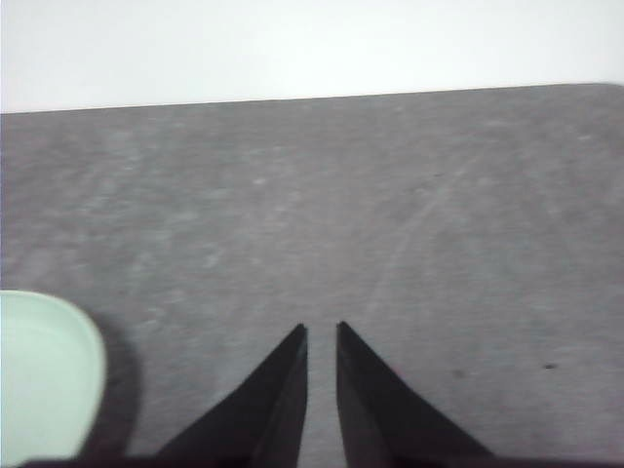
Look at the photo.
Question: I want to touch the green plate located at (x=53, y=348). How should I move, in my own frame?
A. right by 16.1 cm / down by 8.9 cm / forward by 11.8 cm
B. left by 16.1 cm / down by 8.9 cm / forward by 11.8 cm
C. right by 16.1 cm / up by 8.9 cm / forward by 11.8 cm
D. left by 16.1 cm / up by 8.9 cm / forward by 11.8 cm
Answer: B

